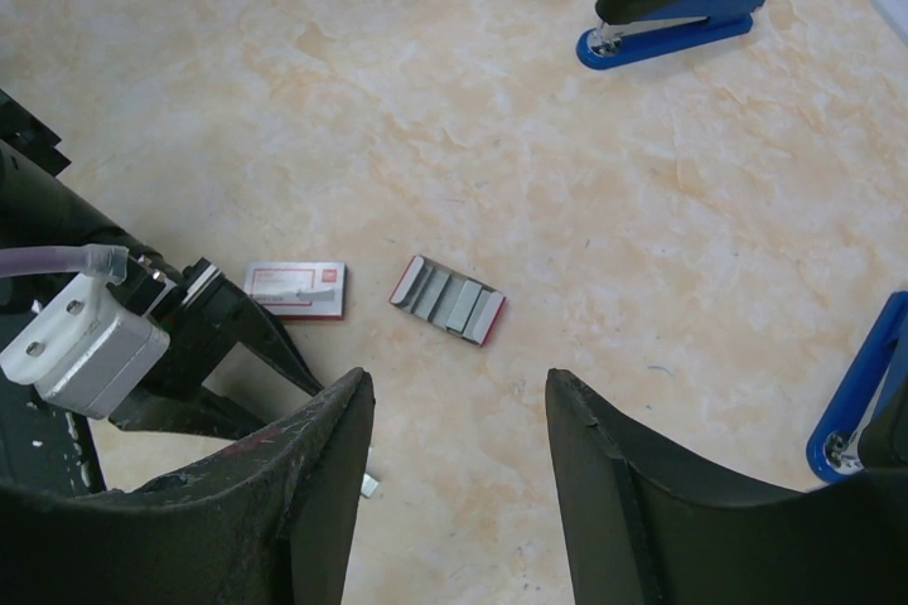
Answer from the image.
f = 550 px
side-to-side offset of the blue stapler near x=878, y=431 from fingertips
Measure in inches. right 9.4 inches
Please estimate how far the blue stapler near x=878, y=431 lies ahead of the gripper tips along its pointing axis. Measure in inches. approx. 2.6 inches
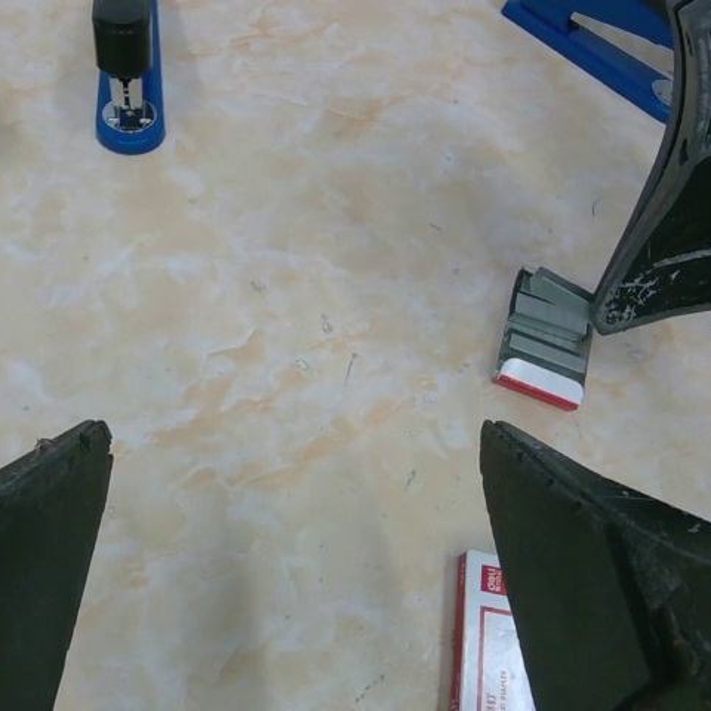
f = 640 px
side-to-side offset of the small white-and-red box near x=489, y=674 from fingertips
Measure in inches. right 2.7 inches
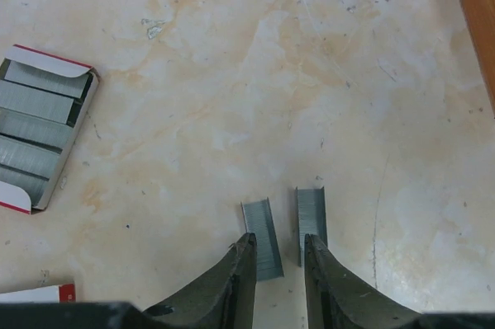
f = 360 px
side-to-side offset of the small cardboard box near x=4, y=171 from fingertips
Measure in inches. left 4.7 inches
